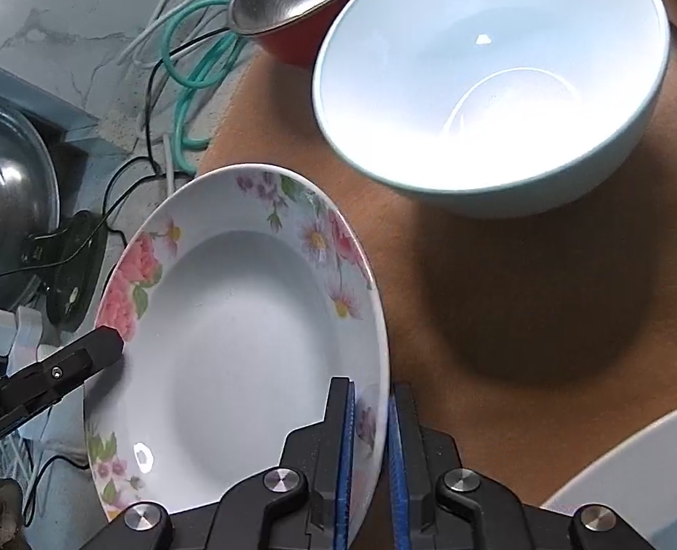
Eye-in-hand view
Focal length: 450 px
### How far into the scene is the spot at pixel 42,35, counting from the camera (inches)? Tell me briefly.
Around 12.8 inches.

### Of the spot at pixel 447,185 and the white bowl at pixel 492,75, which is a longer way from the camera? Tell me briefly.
The white bowl at pixel 492,75, I'd say.

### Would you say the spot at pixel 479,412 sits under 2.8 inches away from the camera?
No

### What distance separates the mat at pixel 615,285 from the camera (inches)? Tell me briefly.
It's roughly 4.9 inches from the lens.

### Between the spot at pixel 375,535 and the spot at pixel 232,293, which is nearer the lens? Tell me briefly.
The spot at pixel 375,535 is closer to the camera.

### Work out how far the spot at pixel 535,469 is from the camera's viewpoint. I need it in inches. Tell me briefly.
The depth is 4.9 inches.

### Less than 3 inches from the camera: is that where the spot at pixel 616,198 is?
No

